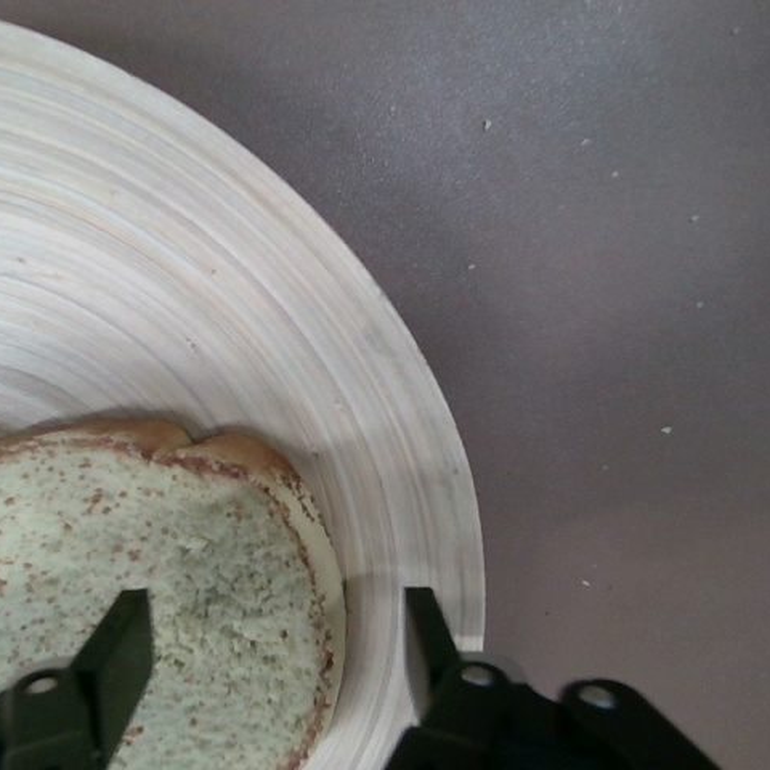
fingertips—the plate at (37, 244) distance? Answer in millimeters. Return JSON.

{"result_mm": 114}

